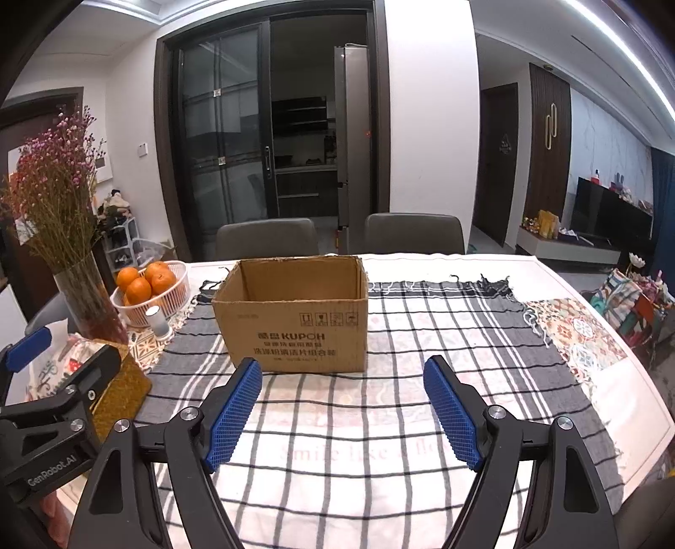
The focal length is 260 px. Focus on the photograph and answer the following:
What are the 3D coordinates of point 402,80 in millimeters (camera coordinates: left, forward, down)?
(-357, 1123, -1231)

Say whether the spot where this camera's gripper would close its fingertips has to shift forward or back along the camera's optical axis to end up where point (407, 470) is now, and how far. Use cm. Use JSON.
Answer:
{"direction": "forward", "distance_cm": 14.6}

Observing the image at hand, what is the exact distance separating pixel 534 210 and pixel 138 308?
3.254 meters

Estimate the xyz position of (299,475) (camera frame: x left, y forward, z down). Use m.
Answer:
(0.055, 0.274, 0.240)

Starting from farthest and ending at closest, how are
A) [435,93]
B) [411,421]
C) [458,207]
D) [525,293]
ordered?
[458,207], [435,93], [525,293], [411,421]

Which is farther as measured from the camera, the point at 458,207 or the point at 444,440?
the point at 458,207

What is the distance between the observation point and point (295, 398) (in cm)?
38.6

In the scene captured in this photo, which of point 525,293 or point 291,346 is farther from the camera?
point 525,293

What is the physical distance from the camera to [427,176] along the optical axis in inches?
56.89

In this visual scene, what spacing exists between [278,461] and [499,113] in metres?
3.846

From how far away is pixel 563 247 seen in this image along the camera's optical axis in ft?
6.503

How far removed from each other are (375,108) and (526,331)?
1.467 metres

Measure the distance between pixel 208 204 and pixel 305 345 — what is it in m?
1.695

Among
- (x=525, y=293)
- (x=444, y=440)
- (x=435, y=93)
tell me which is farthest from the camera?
(x=435, y=93)

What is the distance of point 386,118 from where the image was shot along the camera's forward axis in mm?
1260

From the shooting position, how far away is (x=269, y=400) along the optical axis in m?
0.380

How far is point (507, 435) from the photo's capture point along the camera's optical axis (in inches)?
2.37

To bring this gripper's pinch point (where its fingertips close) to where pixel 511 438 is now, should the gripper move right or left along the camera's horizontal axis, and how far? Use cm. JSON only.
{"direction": "right", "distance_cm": 5.2}

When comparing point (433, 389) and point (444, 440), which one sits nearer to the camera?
point (433, 389)

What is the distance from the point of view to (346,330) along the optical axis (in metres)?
0.372

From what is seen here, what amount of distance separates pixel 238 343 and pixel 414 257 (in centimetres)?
61.5

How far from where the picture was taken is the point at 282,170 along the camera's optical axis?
10.339 feet

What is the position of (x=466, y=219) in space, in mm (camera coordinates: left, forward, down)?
(-853, 1591, -487)

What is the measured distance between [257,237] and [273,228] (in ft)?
0.208

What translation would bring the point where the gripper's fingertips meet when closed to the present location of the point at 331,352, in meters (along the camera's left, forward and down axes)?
(0.016, 0.268, 0.059)

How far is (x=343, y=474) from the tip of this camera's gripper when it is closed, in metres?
0.248

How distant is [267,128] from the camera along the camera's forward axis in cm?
135.0
